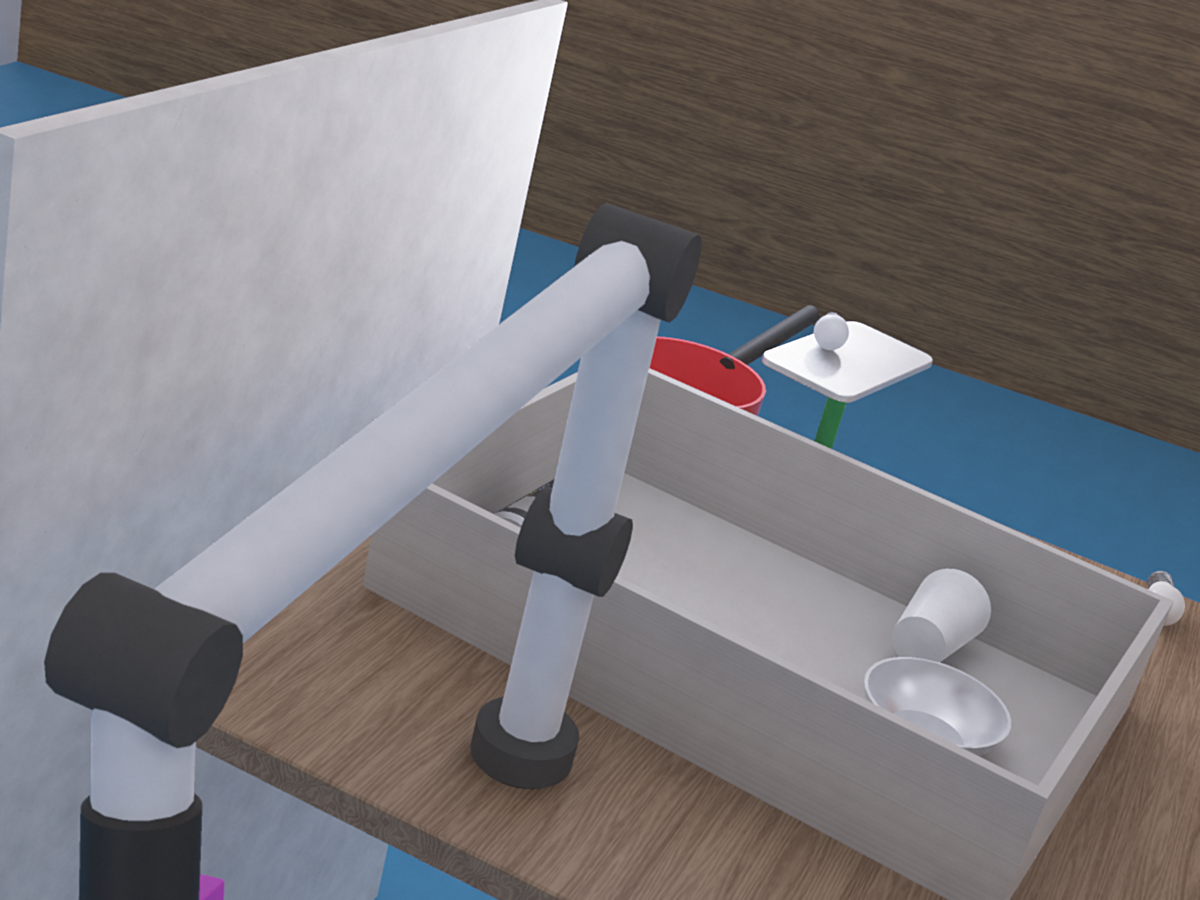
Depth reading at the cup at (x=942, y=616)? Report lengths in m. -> 1.59
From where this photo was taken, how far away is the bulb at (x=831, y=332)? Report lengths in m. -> 1.81
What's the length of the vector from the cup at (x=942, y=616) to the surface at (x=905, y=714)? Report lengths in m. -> 0.10
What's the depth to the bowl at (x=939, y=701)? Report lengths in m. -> 1.55
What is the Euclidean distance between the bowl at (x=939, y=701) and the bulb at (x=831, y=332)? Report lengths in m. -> 0.44
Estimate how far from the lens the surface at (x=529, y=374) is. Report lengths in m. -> 1.03
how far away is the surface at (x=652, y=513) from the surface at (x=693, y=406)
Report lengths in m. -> 0.12
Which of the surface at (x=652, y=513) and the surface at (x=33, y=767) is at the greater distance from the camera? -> surface at (x=652, y=513)
